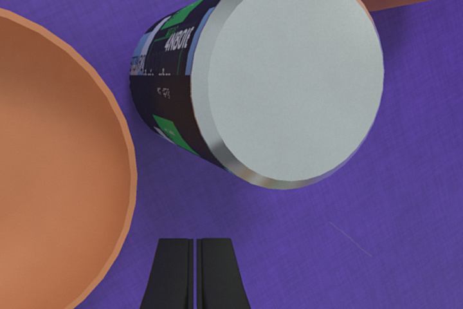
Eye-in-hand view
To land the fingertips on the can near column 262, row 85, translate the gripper 2.1 cm right, 4.5 cm up and 2.8 cm forward.
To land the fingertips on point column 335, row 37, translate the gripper 4.6 cm right, 5.6 cm up and 4.2 cm forward.
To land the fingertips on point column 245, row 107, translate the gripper 1.6 cm right, 3.9 cm up and 2.4 cm forward.
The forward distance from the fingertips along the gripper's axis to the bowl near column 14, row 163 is 8.3 cm.
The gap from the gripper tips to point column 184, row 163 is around 11.8 cm.
